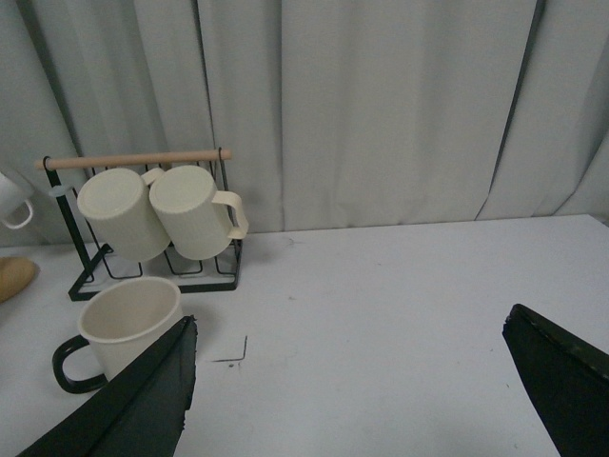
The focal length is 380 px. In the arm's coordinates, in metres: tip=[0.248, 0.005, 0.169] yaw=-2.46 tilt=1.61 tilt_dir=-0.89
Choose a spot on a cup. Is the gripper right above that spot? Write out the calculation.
Cup: pixel (128, 319)
Going straight down, the gripper lands: below the picture
Offset right in the picture ~ -0.206 m
Offset up in the picture ~ 0.240 m
Picture right, in the arm's axes = (cos(yaw), sin(yaw)) = (cos(-2.46), sin(-2.46)) = (-0.777, -0.630)
Picture up, in the arm's axes = (-sin(yaw), cos(yaw)) = (0.630, -0.777)
Move = offset right * picture right + offset up * picture up = -0.206 * (-0.777, -0.630) + 0.240 * (0.630, -0.777) = (0.311, -0.057) m
New position = tip + move = (0.248, 0.005) + (0.311, -0.057) = (0.559, -0.052) m
Distance to move = sqrt(0.311**2 + (-0.057)**2) = 0.316 m
Lined up (within 0.02 m)? 0.316 >= 0.02, so no
